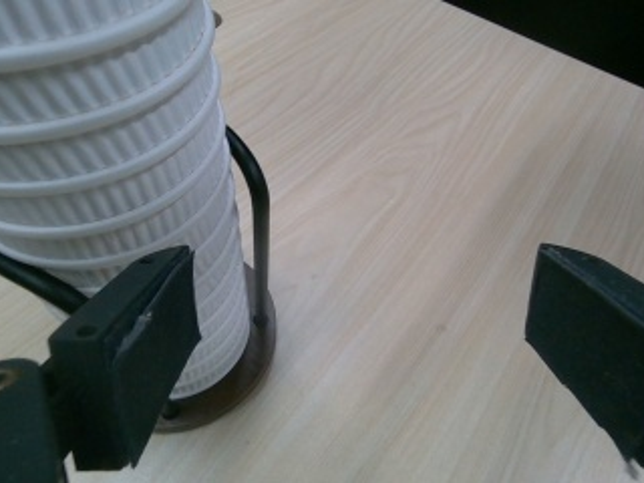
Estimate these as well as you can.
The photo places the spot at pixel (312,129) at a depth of 14.3 inches.
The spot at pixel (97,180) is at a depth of 4.0 inches.
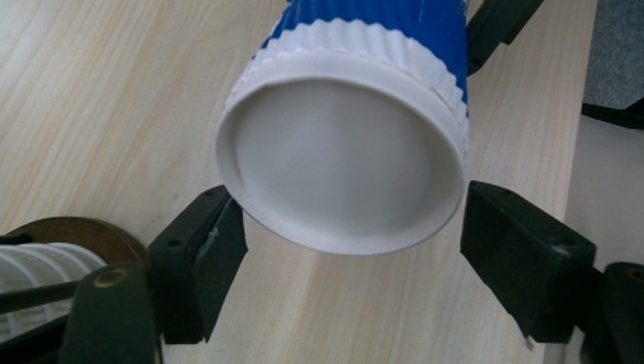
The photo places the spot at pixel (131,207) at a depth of 7.7 inches.
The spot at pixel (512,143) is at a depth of 8.3 inches.
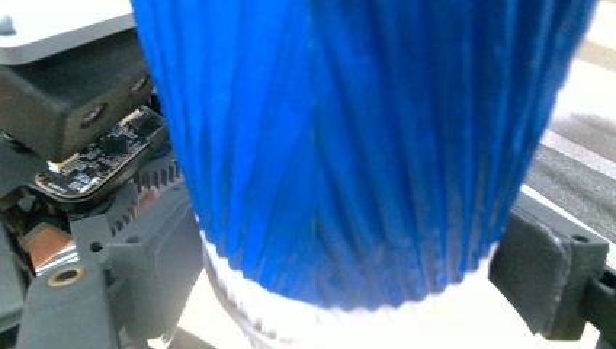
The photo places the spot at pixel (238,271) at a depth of 2.4 inches.
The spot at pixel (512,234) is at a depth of 2.9 inches.
